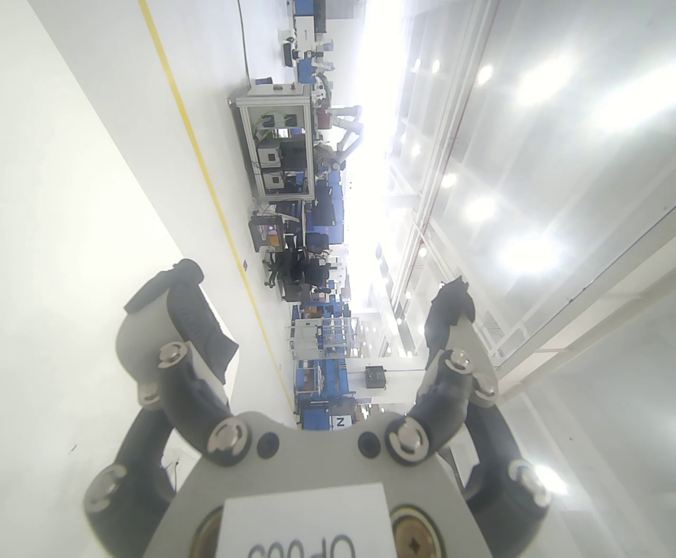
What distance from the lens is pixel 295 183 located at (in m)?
3.539

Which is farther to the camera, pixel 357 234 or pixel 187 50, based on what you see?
pixel 357 234

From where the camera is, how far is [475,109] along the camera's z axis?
467.3 cm

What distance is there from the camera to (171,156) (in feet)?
5.427

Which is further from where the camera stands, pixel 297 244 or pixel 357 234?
pixel 357 234

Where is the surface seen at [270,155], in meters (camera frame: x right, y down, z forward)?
(-0.729, -1.610, 3.118)

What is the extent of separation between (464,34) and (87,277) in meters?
6.597

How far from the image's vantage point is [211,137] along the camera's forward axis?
2.215 m

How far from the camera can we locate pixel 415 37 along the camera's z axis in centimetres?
483.0

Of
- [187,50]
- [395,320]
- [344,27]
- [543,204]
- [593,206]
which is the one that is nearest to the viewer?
[187,50]

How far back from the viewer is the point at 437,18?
4635 mm

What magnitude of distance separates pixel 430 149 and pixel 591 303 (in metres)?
4.318

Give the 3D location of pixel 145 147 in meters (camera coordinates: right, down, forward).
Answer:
(-1.084, -0.784, 1.421)

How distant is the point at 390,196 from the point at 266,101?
397.5 cm

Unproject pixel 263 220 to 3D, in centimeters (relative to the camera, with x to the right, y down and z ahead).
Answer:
(-85.0, -78.5, 325.5)

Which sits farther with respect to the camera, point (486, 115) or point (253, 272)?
point (486, 115)

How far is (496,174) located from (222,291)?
5143mm

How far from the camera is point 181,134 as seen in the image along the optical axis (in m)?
1.786

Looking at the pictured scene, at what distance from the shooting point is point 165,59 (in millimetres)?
1615

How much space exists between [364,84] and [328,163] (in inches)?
102.40

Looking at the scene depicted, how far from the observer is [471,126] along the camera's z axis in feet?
15.768

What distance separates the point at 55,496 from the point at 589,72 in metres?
5.398

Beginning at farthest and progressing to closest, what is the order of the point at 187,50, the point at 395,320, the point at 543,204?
1. the point at 395,320
2. the point at 543,204
3. the point at 187,50
